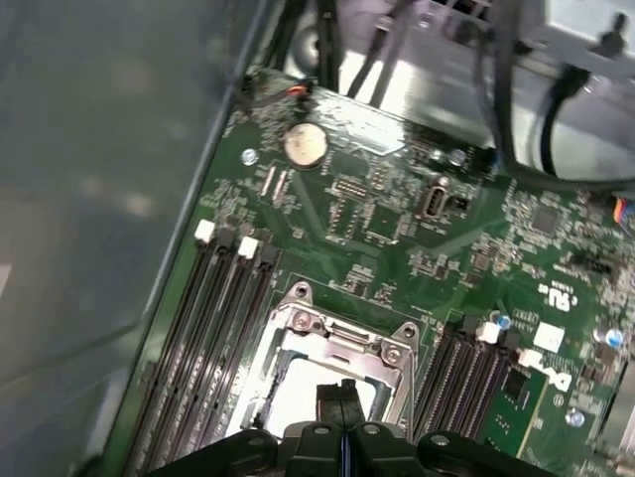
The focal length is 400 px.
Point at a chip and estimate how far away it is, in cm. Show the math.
Pixel: (546, 219)
Edge pixels: (541, 231), (549, 207)
Span in pixels = sqrt((549 - 541)^2 + (231 - 207)^2) = 25 px
Actual span ≈ 1.3 cm
Distance from the camera = focal length * actual span / span in pixels = 400 * 1.3 / 25 = 20.8 cm
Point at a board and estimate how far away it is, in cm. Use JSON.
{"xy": [541, 258], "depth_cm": 19.2}
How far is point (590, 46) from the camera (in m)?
0.112
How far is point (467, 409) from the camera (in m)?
0.188
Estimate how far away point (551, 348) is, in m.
0.192
